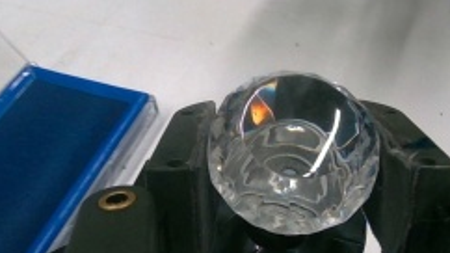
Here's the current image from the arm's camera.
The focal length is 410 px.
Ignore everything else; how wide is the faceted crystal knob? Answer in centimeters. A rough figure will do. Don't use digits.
Three centimetres
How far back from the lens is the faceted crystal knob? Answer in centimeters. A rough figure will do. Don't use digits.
Eight centimetres
